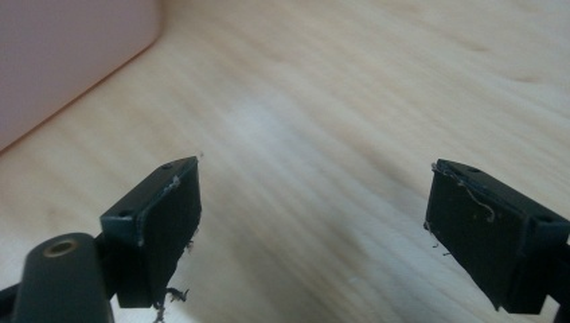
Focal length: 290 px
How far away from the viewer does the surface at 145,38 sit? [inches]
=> roughly 6.1 in
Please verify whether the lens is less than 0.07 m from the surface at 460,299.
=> nope
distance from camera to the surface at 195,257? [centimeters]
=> roughly 11.9 cm
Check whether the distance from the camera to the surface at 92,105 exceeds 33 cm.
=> nope
